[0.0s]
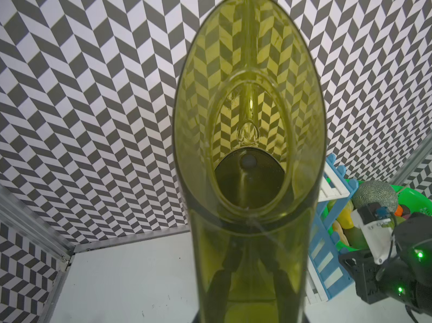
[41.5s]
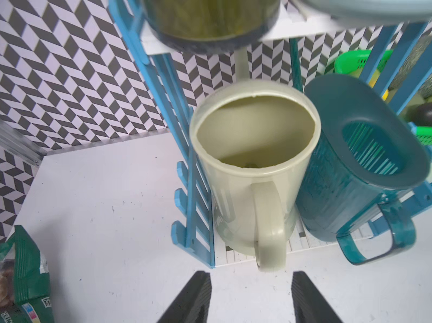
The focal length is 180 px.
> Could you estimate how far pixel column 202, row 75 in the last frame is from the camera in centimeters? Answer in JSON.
{"result_cm": 44.6}
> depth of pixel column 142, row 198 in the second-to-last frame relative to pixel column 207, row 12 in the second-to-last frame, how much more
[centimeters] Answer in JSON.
{"result_cm": 21.8}
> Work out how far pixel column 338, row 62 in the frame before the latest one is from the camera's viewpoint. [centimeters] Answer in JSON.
{"result_cm": 38.1}
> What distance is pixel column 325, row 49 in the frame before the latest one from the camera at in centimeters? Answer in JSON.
{"result_cm": 36.0}
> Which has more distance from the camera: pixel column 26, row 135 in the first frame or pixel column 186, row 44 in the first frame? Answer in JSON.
{"result": "pixel column 26, row 135 in the first frame"}
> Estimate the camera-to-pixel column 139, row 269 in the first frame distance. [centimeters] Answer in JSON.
{"result_cm": 51.2}
